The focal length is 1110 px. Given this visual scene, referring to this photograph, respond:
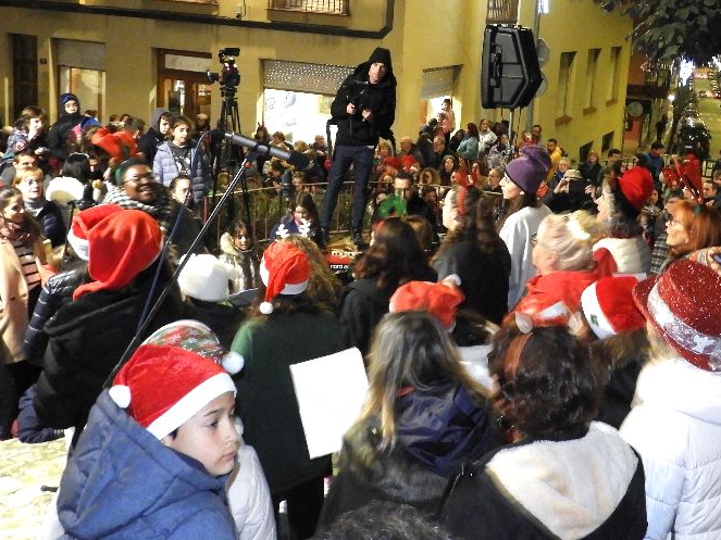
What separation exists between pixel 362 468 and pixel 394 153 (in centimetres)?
1271

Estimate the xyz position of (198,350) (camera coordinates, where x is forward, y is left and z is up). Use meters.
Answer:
(3.10, 0.45, -0.23)

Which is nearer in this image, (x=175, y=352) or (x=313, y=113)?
(x=175, y=352)

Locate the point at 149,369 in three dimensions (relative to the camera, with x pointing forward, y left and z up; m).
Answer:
(2.78, 0.53, -0.25)

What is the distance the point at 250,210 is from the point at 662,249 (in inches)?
175

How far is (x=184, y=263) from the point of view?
397 cm

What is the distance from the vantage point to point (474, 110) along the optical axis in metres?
23.1

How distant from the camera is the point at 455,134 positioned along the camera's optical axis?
1980 centimetres

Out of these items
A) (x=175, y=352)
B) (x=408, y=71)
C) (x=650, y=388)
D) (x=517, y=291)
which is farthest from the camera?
(x=408, y=71)

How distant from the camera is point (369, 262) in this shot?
200 inches

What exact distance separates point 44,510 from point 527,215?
3.36m

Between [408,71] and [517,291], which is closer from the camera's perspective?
[517,291]

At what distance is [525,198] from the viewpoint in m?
7.02

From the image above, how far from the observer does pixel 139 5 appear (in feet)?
71.5

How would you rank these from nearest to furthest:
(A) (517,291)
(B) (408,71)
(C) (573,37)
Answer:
1. (A) (517,291)
2. (B) (408,71)
3. (C) (573,37)

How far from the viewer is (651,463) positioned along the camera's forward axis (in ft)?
10.9

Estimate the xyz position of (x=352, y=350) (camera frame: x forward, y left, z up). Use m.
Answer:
(4.20, 0.03, -0.30)

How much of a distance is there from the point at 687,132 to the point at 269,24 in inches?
848

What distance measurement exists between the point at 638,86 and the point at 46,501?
35.8 metres

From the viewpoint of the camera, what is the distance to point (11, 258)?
6.49 m

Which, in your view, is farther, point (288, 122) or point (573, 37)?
point (573, 37)

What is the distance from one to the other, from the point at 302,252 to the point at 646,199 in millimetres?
4090

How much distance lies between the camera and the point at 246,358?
164 inches
